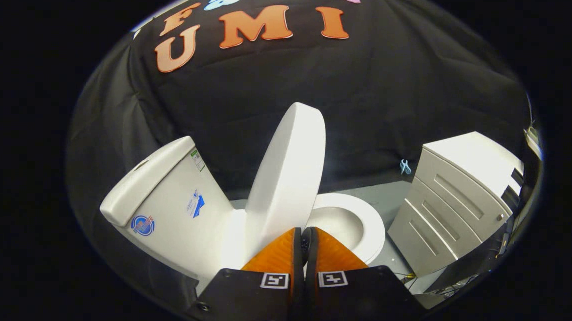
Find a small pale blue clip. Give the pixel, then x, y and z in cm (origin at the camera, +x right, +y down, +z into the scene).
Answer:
(404, 167), at (110.7, 7.4, 120.8)

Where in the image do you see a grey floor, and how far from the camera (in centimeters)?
[386,200], 116.9 centimeters

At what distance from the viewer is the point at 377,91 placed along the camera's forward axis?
2.841 ft

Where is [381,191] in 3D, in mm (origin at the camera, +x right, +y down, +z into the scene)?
(892, 343, 1300)

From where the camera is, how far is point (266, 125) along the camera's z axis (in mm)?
1023

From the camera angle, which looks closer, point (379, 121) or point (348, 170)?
point (379, 121)

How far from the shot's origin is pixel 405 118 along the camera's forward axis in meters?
0.951

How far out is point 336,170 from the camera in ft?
4.221

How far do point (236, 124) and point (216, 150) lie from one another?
0.291m

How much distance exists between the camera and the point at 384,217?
0.984m

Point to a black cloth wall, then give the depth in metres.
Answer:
(379,97), 0.893 metres

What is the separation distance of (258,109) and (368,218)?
35.16 inches

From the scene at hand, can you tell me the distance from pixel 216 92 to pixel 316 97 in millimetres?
636

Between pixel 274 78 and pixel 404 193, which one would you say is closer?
pixel 274 78

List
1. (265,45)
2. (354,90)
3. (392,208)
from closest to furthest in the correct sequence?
1. (265,45)
2. (354,90)
3. (392,208)

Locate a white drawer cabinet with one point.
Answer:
(459, 197)

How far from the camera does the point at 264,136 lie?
3.511ft

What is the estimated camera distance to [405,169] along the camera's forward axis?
122.0cm

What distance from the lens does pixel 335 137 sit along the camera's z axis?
1099 millimetres

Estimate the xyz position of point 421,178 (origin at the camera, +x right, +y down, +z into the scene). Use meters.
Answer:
(0.483, 0.077, 0.420)

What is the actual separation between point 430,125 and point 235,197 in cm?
194.1
